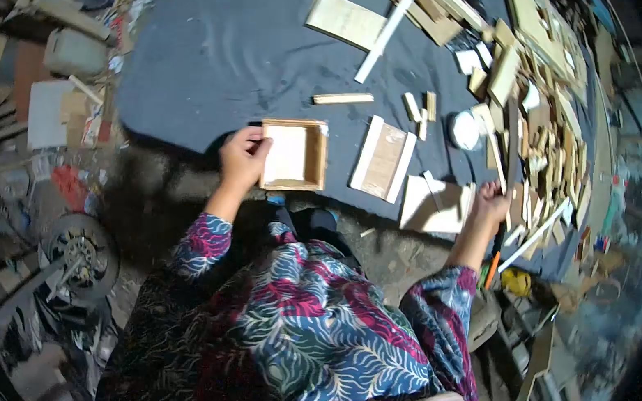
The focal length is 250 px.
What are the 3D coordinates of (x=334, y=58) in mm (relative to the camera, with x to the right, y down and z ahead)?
(36, -292, 463)

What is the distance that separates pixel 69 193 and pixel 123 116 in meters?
1.389

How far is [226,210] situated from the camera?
350 millimetres

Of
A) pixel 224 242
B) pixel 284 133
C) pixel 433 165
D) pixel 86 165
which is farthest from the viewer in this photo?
pixel 86 165

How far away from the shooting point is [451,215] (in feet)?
1.844

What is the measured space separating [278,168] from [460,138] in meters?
0.417

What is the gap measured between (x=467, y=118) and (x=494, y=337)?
5.477ft

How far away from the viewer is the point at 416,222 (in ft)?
1.797

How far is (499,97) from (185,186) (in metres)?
1.389

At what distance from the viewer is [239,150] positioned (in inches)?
14.47

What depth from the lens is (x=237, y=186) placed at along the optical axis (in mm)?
362

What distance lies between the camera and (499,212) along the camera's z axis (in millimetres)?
399

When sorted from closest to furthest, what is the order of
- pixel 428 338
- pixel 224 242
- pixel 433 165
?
pixel 428 338 → pixel 224 242 → pixel 433 165

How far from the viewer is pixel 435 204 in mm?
547

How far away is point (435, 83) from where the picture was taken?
50.1 centimetres

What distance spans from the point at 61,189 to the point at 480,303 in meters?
3.011

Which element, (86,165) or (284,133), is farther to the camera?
(86,165)

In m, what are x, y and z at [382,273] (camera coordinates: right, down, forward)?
(0.380, 0.436, 1.451)

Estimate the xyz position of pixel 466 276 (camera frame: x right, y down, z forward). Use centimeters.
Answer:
(24.9, 12.8, 36.0)

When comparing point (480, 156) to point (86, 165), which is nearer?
point (480, 156)

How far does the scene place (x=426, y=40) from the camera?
0.470 metres

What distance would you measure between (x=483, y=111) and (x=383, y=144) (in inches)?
11.81

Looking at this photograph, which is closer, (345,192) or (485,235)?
(485,235)
